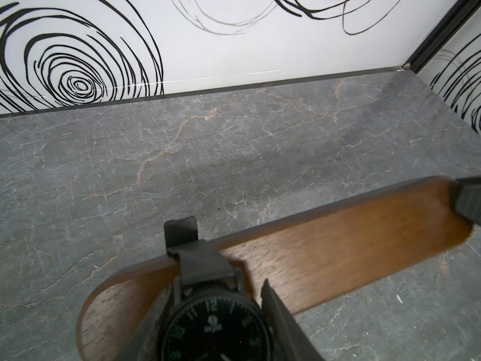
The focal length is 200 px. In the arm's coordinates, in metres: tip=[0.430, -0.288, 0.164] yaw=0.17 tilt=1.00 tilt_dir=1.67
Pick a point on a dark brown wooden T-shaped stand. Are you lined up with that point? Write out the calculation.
Dark brown wooden T-shaped stand: at (327, 250)
Where the gripper would land if lowered straight down: (216, 296)
Offset right in the picture ≈ 0.065 m
Offset up in the picture ≈ 0.022 m
Picture right, in the arm's axes = (cos(yaw), sin(yaw)) = (cos(0.17), sin(0.17)) = (0.986, 0.169)
Picture up, in the arm's axes = (-sin(yaw), cos(yaw)) = (-0.169, 0.986)
Move = offset right * picture right + offset up * picture up = 0.065 * (0.986, 0.169) + 0.022 * (-0.169, 0.986) = (0.060, 0.033) m
New position = tip + move = (0.430, -0.288) + (0.060, 0.033) = (0.490, -0.255) m
Length of the move = sqrt(0.060^2 + 0.033^2) = 0.068 m
Lined up (within 0.02 m)? 0.068 >= 0.02, so no
